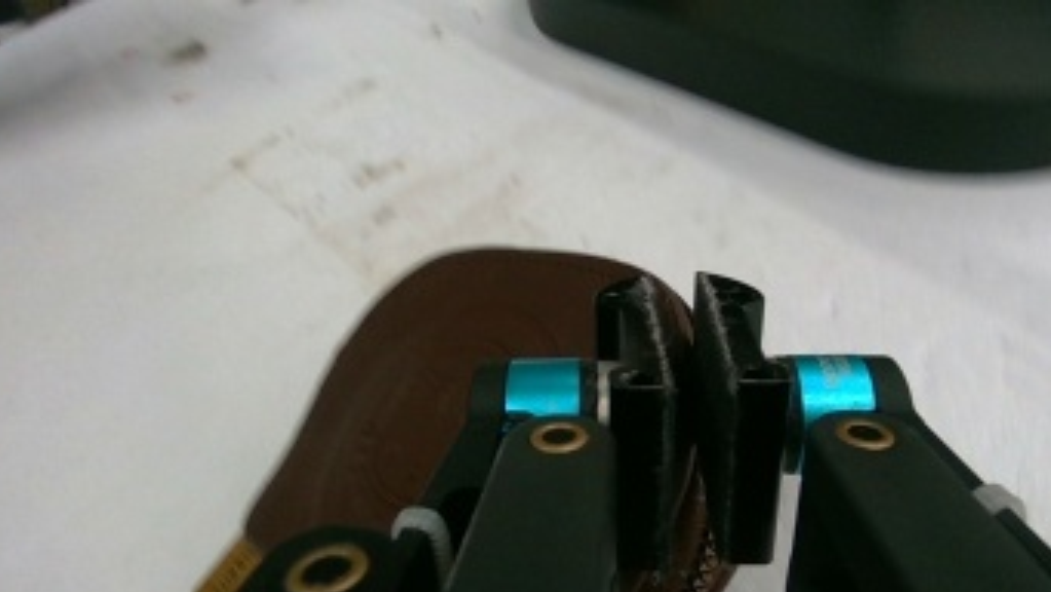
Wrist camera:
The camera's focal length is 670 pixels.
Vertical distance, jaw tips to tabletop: 4.8 centimeters
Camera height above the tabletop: 14.3 centimeters
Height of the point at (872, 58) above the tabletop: 0.0 centimeters
